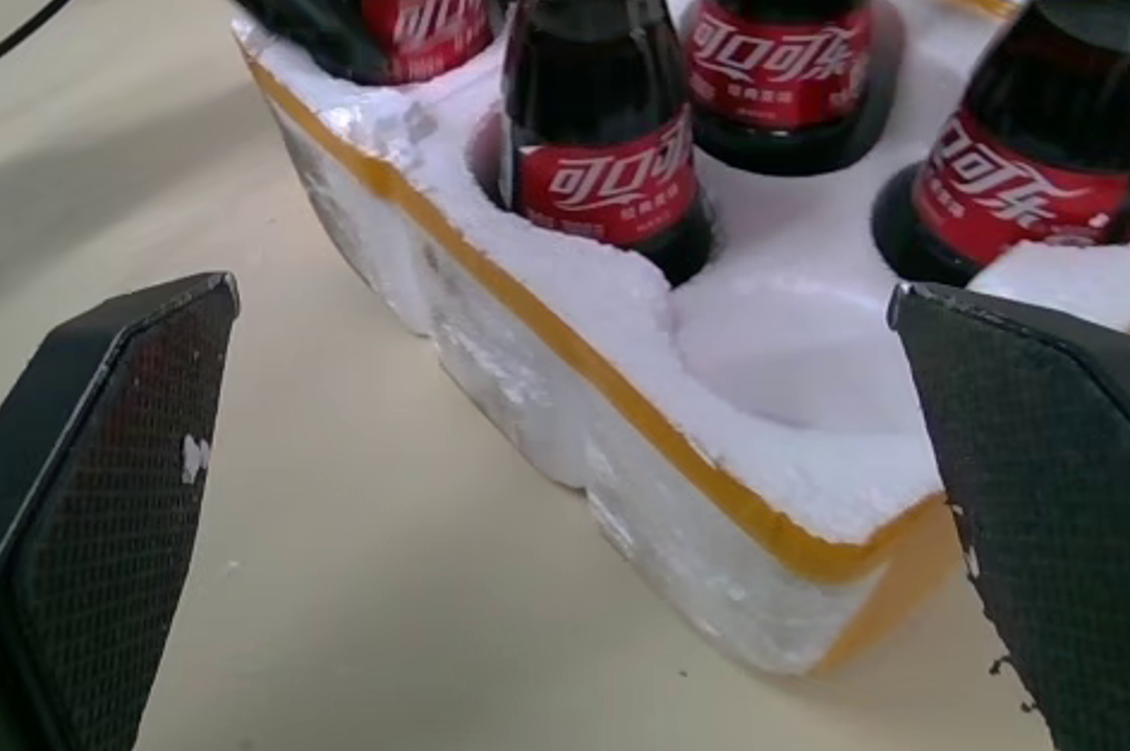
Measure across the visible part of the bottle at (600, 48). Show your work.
Physical span ≈ 4.0 cm
Endpoints: (507, 63), (675, 37)
Span in the image = sqrt((675 - 507)^2 + (63 - 37)^2) = 170 px
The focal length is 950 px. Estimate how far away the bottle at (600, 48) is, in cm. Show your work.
Distance = focal length * physical span / span in the image = 950 * 4.0 / 170 = 22.4 cm
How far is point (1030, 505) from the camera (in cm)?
7.8
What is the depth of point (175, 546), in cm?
8.1
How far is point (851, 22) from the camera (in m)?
0.239
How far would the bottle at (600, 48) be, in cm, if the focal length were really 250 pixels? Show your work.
Distance = focal length * physical span / span in the image = 250 * 4.0 / 170 = 5.9 cm
